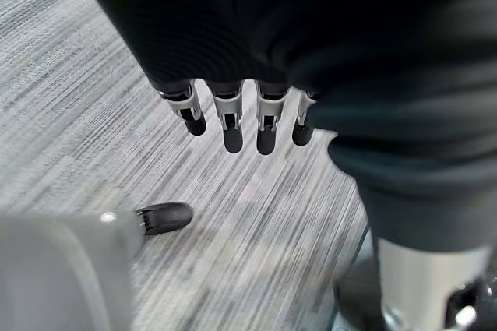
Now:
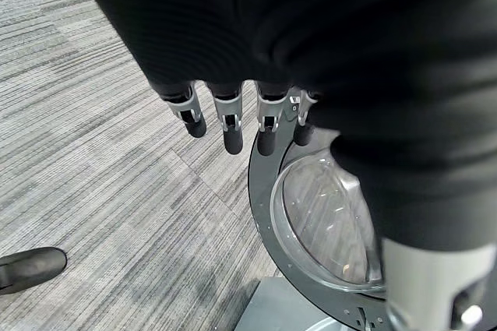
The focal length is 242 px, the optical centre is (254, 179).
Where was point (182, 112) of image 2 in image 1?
on the gripper
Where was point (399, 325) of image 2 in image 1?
on the gripper
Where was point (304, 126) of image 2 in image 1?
on the gripper
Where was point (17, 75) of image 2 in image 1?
hidden
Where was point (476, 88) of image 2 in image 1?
on the gripper
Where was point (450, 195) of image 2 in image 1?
on the gripper
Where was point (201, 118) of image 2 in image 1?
on the gripper
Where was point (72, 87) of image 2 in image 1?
hidden
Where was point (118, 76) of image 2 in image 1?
hidden
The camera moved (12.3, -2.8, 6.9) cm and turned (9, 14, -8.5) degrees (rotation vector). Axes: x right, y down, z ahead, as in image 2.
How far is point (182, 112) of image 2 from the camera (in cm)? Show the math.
In image 1: it moves with the camera, so can't triangulate
Estimated depth ≈ 13.0 cm
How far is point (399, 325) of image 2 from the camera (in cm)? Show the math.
In image 1: it moves with the camera, so can't triangulate
Estimated depth ≈ 8.9 cm
